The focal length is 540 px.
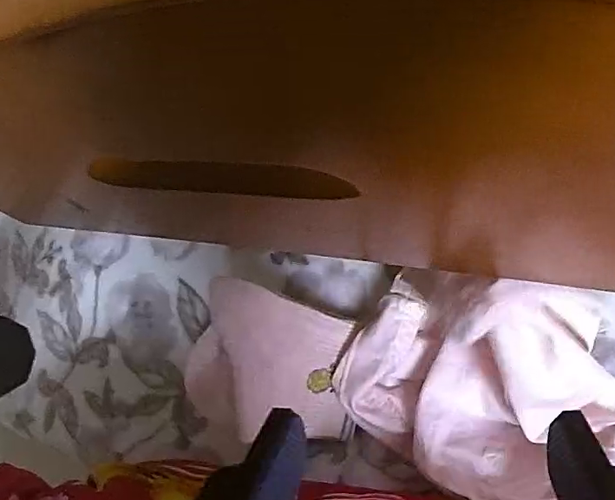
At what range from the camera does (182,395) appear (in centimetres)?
36.2

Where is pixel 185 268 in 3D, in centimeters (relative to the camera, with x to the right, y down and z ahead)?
(-9.2, 1.3, 39.5)

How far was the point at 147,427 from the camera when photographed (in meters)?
0.36

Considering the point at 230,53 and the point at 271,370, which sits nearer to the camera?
the point at 230,53

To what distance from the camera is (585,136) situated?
0.304 ft

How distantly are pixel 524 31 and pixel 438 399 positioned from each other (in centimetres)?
22.1

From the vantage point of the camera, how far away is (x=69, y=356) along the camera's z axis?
1.319ft

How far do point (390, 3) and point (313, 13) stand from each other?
0.044ft

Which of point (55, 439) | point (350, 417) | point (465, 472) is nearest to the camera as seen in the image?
point (465, 472)

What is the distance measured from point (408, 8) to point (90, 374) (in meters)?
0.39

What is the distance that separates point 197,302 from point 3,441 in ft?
0.79

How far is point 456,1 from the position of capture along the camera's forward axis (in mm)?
69

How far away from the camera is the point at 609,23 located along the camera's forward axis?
6.2 centimetres

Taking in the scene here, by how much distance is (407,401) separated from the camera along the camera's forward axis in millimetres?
276

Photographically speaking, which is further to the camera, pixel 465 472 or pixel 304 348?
pixel 304 348

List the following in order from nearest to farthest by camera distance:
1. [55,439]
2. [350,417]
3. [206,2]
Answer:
[206,2], [350,417], [55,439]

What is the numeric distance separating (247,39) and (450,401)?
8.57 inches

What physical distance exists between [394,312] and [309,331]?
5.1cm

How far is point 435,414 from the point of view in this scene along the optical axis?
0.26m

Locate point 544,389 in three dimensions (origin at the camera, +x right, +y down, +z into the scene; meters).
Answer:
(0.112, 0.067, 0.234)

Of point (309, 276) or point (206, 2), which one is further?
point (309, 276)

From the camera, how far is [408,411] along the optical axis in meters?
0.28

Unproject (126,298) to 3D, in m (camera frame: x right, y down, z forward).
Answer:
(-0.144, 0.036, 0.406)
